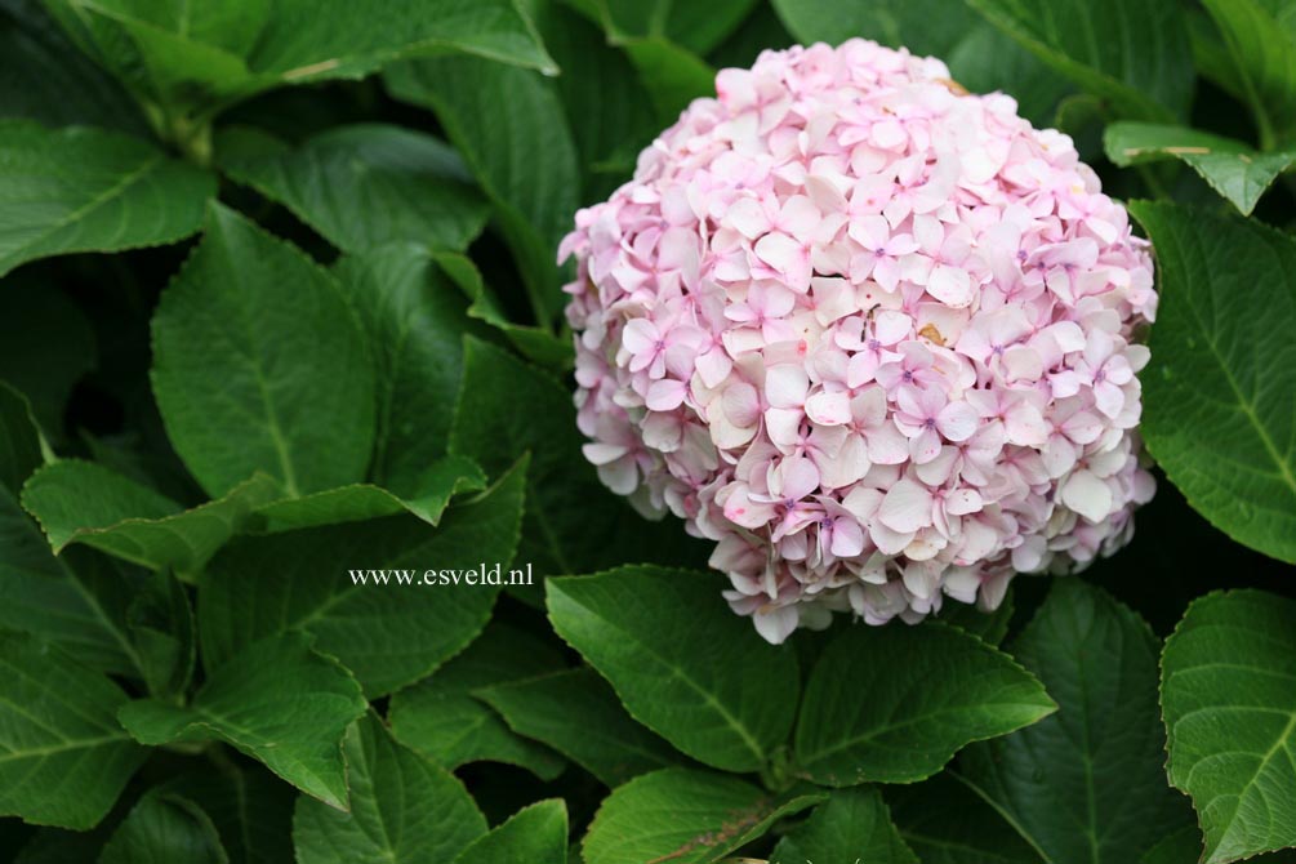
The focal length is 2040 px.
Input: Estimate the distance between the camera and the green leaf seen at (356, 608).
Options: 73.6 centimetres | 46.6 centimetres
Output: 73.6 centimetres
